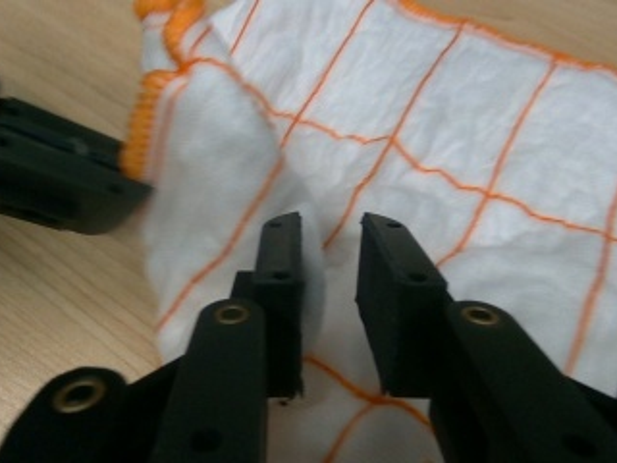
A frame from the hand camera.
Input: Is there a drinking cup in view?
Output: No
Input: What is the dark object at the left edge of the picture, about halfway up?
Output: Part of a black robot gripper
Input: Estimate the real-world distance between the spot at (240, 114) and the cloth @ (498, 124). [inches] Roughly is fine. Just the number.
Output: 5
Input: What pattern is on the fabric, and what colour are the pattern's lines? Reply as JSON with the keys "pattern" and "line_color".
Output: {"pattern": "grid", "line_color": "orange"}
